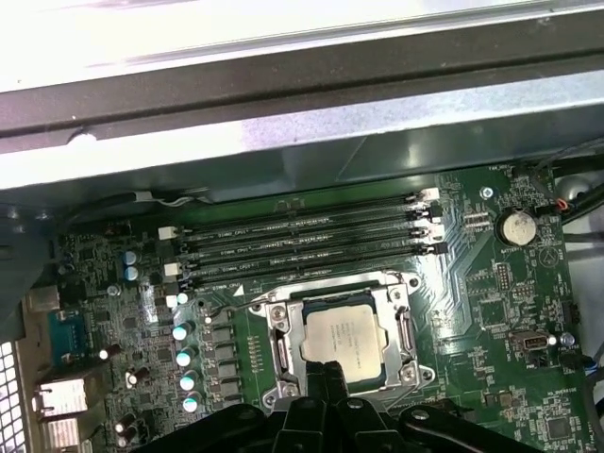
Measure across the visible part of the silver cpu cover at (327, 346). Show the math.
Actual size: about 8.1 cm
Opposite edges: (273, 355), (412, 333)
Size in pixels = sqrt((412 - 273)^2 + (355 - 333)^2) = 141 px
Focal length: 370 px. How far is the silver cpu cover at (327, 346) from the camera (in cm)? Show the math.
Depth = focal length * actual size / size in pixels = 370 * 8.1 / 141 = 21.3 cm
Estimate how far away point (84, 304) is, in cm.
21.7
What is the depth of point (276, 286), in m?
0.219
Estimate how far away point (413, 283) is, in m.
0.222
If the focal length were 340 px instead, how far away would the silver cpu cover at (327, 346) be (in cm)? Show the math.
Depth = focal length * actual size / size in pixels = 340 * 8.1 / 141 = 19.5 cm
